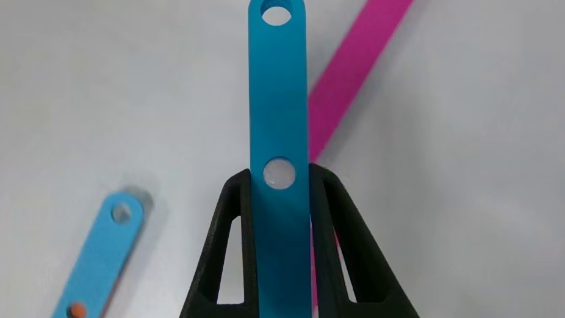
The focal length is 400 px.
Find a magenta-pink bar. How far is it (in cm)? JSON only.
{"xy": [336, 88], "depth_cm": 18.7}
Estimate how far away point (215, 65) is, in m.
0.201
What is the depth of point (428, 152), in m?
0.198
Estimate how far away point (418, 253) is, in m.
0.195
